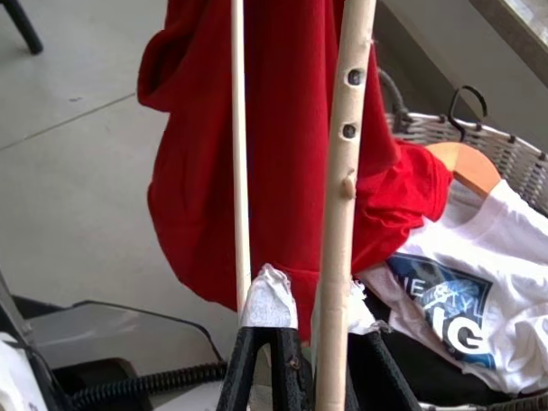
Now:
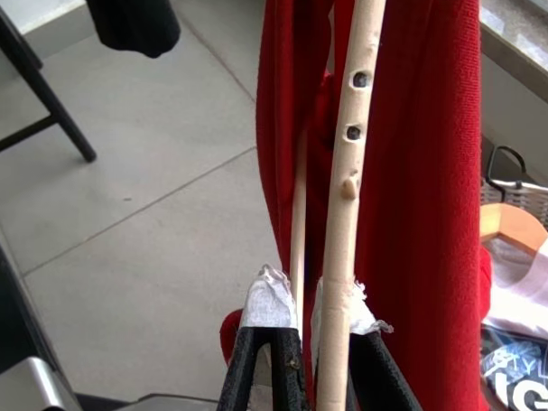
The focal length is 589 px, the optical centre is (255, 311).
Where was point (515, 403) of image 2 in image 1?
[448, 337]
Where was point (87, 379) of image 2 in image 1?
[21, 281]
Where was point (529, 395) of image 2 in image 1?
[463, 331]
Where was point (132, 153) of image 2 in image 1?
[82, 50]
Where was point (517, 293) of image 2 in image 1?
[463, 234]
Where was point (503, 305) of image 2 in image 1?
[448, 244]
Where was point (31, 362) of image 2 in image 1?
out of view
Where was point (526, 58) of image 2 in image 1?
[502, 1]
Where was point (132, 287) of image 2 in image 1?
[72, 194]
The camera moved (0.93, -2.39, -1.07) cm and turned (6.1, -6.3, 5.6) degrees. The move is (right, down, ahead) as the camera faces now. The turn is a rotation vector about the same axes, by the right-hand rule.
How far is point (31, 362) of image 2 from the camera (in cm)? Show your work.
In image 1: out of view, so can't triangulate
Estimated depth ~ 49.4 cm
